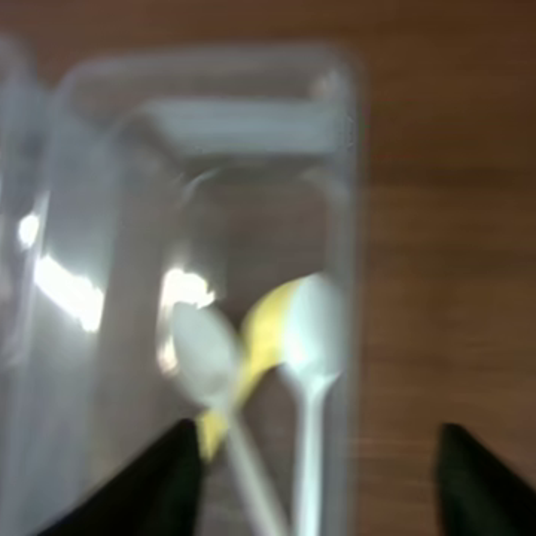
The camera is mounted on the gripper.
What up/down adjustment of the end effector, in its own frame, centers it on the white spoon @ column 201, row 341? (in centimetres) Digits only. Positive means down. 7.5
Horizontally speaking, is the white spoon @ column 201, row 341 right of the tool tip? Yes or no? no
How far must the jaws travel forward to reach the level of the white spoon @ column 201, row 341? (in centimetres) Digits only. 15.0
